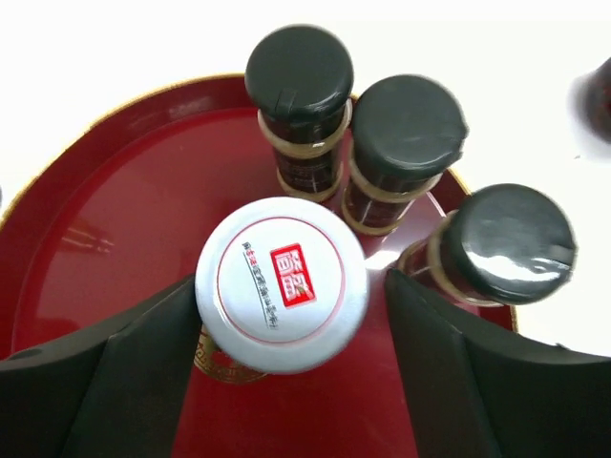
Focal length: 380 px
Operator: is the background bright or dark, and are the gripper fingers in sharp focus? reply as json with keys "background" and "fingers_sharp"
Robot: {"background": "bright", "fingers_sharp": false}
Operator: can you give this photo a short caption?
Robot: capped containers on a red tray
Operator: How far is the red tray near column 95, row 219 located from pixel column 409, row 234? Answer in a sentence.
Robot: Between the red tray near column 95, row 219 and pixel column 409, row 234, the distance is 20.0 cm.
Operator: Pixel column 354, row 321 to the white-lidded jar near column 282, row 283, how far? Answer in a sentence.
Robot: The actual distance between pixel column 354, row 321 and the white-lidded jar near column 282, row 283 is close to 2.8 cm.
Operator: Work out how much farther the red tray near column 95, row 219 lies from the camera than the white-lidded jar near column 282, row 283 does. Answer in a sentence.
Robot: The distance from the camera to the red tray near column 95, row 219 minus the distance to the white-lidded jar near column 282, row 283 comes out to 11.1 cm.
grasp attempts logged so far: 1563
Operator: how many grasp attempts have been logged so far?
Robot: 1563 grasp attempts have been logged so far.
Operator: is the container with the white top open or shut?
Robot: it's shut, with its white lid on.
